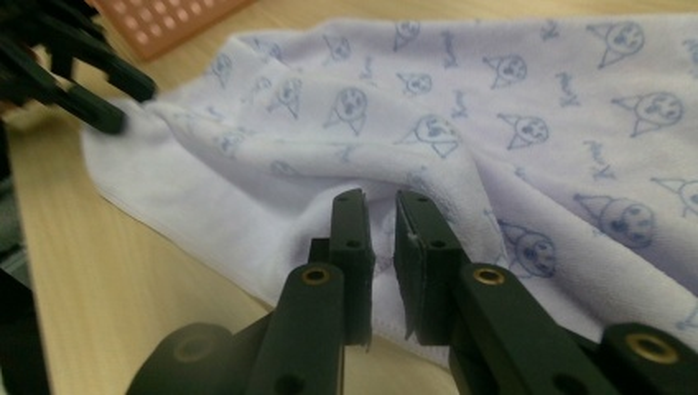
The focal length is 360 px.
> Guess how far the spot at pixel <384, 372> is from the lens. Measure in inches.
Approximately 5.8 inches.
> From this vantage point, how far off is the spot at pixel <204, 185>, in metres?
It's about 0.229 metres away.
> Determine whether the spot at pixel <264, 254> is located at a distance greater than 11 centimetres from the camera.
Yes
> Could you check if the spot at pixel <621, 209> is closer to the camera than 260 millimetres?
Yes
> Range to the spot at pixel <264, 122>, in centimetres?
It's 24.0 centimetres away.
